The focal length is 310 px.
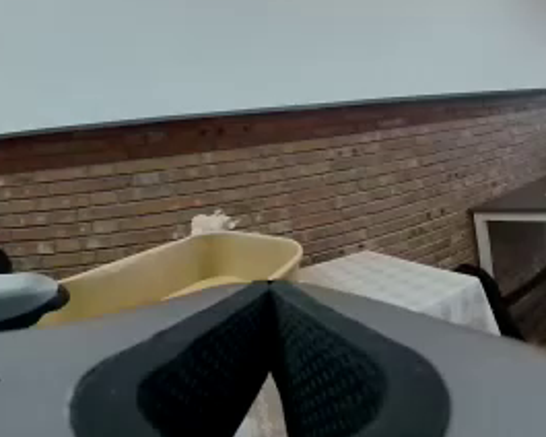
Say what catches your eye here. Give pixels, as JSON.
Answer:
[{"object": "container", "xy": [176, 275]}]

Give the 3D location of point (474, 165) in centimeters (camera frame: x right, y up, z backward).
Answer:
(128.6, 27.5, -177.4)

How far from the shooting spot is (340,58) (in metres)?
1.34

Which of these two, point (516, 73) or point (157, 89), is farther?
point (516, 73)

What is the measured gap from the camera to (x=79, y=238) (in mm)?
1230

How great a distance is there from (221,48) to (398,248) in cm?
133.7

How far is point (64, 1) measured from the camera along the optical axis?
3.240 ft

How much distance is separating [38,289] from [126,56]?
4.168 feet

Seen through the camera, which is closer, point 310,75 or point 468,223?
point 310,75

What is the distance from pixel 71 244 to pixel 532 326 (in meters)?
2.48

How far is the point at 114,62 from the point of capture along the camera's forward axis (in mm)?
1086

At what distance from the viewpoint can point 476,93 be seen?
1.60 meters

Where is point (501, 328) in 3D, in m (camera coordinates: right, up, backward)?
(1.191, -0.650, -1.485)

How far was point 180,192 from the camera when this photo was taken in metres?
1.33

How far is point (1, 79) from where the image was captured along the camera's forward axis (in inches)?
37.98

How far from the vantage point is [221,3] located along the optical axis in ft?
3.84

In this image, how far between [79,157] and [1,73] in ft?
1.66
